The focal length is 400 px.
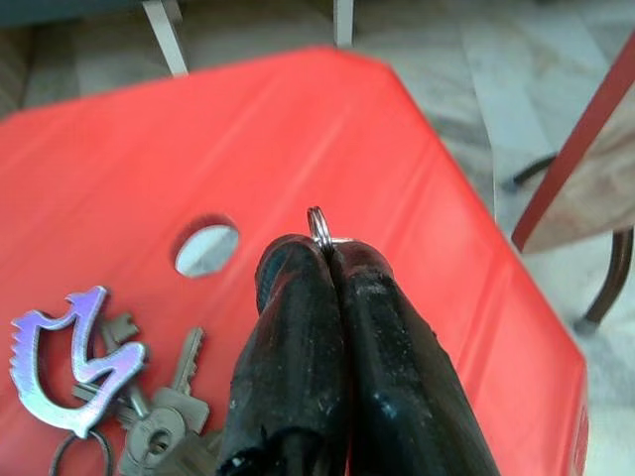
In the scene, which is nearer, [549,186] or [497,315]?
[497,315]

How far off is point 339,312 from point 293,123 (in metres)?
0.167

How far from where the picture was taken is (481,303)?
0.498 feet

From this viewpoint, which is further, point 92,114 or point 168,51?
point 168,51

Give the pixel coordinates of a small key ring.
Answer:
(317, 225)

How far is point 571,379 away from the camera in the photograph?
138mm

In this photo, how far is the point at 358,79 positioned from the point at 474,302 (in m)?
0.148

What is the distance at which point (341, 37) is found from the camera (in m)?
0.929

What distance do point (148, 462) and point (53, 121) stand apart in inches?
7.77

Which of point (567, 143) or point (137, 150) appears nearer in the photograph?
point (137, 150)

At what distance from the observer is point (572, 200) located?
0.324m

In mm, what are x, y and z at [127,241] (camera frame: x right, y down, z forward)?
(-83, 5, 177)

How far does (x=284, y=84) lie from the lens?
235 millimetres

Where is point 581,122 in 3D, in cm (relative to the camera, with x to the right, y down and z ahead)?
(18.3, -7.3, 26.6)

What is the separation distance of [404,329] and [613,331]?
2.316ft

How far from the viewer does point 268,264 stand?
3.46 inches

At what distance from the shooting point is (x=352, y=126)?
212 mm

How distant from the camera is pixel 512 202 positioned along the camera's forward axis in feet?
2.340
